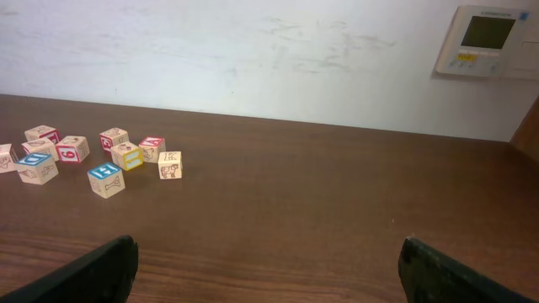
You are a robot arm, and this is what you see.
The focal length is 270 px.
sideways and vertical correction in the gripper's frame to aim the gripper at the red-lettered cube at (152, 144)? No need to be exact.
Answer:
left 7 inches, down 4 inches
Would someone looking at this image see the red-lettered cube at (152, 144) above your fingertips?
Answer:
yes
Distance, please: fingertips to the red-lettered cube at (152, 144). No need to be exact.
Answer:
15 inches
